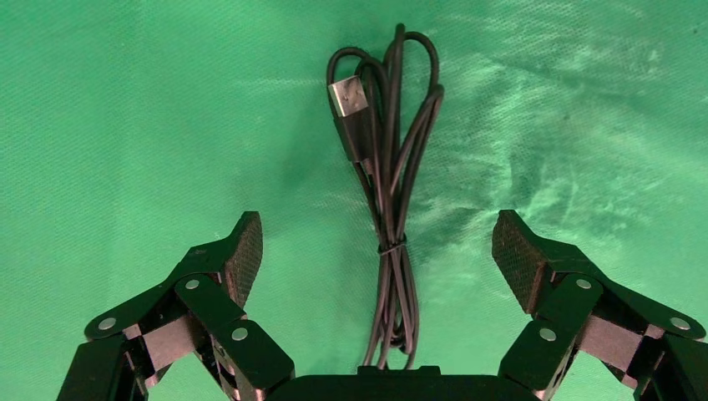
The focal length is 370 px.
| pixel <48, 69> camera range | 158 millimetres |
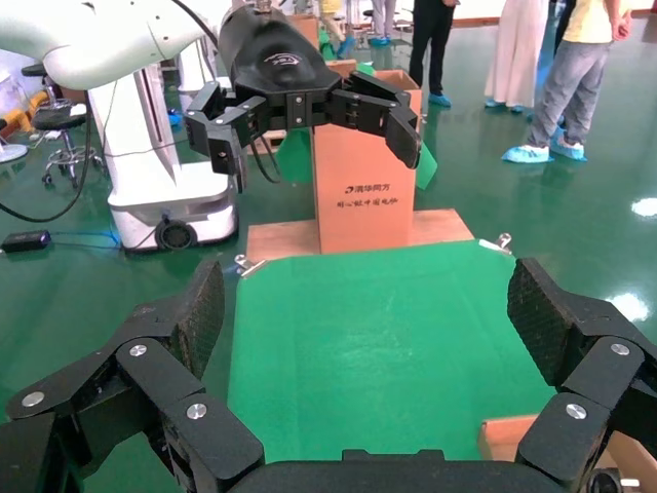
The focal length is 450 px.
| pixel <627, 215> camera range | 2202 millimetres |
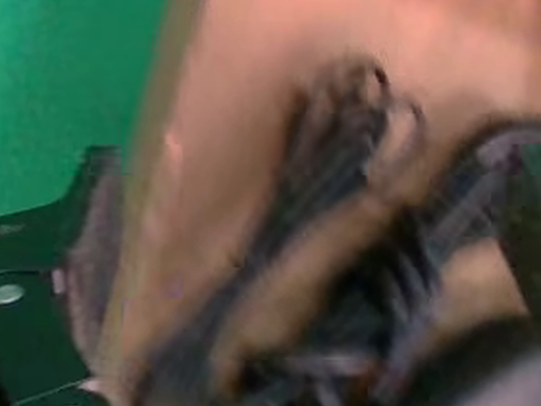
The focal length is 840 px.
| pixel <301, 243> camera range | 272 millimetres |
